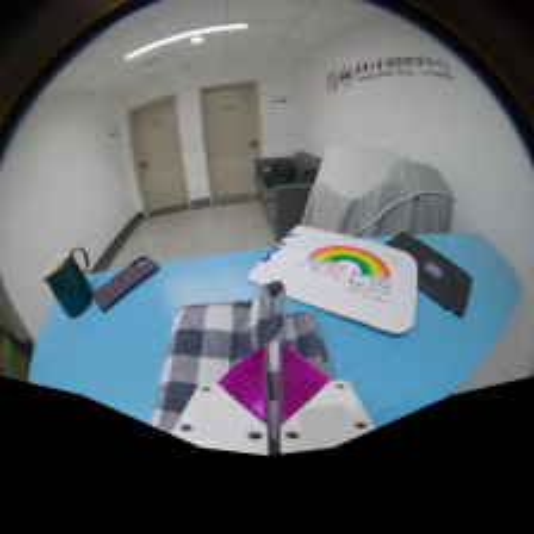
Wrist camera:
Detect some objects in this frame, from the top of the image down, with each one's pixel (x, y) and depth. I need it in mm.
beige door: [232, 118], 2803 mm
beige door: [156, 139], 2732 mm
black bag: [280, 172], 2431 mm
gray sofa: [284, 206], 1647 mm
purple smartphone: [139, 270], 391 mm
white rainbow board: [361, 280], 333 mm

